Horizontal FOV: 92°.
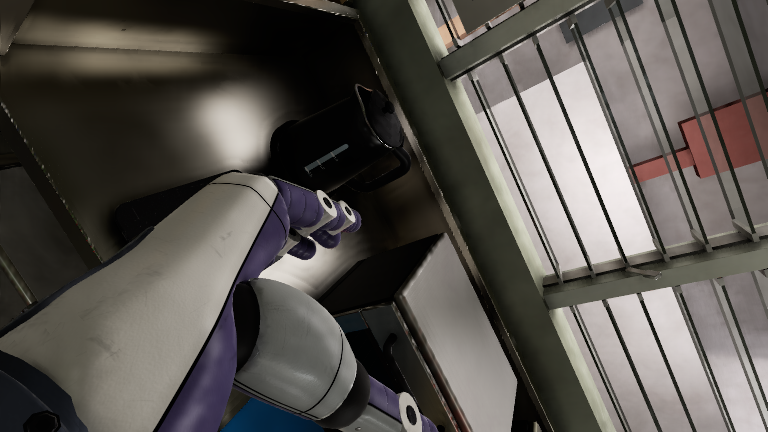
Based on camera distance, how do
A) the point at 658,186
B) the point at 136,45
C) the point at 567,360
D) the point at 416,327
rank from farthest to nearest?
the point at 658,186 → the point at 567,360 → the point at 136,45 → the point at 416,327

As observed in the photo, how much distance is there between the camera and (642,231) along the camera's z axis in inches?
98.20

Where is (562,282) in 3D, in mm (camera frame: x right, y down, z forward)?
(445, 166, 934)

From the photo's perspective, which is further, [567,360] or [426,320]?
[567,360]

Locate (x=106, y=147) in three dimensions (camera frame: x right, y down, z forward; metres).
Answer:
(-0.362, -0.089, 0.488)

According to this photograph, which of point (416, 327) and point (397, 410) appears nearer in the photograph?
point (397, 410)

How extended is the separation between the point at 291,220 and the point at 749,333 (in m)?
5.051

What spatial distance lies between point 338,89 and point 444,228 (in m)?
0.436

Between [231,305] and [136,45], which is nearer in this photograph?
[231,305]

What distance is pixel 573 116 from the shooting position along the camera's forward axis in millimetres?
2432

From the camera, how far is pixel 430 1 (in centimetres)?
373.3

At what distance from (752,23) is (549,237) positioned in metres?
1.909

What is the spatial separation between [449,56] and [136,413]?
2.955 ft

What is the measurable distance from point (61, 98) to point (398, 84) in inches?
25.06

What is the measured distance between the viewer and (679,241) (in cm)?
356.1

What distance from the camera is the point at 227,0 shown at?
0.560 m

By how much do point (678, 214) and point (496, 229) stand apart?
3566 mm

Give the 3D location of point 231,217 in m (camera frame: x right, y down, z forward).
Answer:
(-0.043, 0.000, 0.106)

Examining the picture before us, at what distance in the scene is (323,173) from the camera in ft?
2.356

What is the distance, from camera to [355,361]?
0.389 ft

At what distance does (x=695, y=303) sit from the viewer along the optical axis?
3683mm

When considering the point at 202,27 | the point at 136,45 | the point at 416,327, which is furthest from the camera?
the point at 202,27

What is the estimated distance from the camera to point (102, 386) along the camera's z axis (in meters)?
0.060
